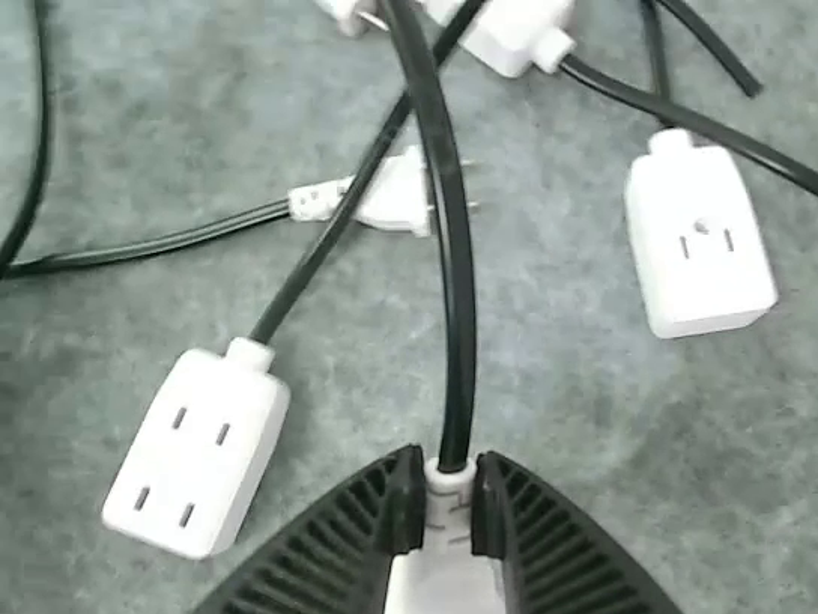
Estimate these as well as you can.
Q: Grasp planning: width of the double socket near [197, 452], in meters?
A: 0.032 m
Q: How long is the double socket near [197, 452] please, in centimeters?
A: 5.7 cm
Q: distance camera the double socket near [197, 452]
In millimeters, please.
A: 171 mm
